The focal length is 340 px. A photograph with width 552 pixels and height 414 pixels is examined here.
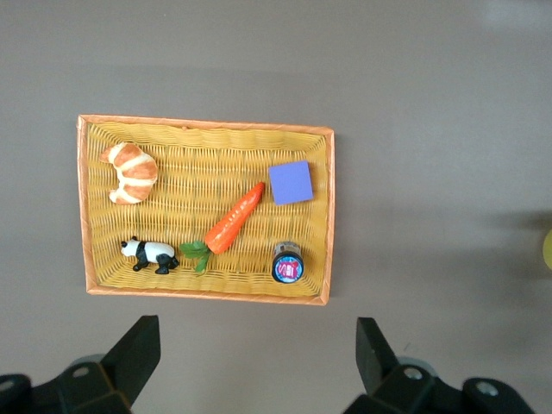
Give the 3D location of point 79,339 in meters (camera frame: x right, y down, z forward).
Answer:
(-0.367, 0.237, 0.610)

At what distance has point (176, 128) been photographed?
519 mm

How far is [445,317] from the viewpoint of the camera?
2.022ft

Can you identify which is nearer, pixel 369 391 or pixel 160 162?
pixel 369 391

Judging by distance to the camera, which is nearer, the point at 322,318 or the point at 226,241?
the point at 226,241

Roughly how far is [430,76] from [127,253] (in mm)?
595

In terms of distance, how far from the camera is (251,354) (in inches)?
24.38

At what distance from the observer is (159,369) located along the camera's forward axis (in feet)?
2.034

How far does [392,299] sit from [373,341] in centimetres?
52.6

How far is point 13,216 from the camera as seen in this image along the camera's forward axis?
58.2 centimetres

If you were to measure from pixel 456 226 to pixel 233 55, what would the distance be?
490 mm

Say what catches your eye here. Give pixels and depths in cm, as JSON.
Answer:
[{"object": "tray", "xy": [207, 125], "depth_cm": 50.8}]

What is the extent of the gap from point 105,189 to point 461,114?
62.0 centimetres

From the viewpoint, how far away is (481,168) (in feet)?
1.918

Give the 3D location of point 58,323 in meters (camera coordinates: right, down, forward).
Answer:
(-0.404, 0.206, 0.606)

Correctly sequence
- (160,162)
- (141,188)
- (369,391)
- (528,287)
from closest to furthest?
(369,391)
(141,188)
(160,162)
(528,287)

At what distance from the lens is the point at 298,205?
0.575 m

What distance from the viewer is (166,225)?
1.913 feet
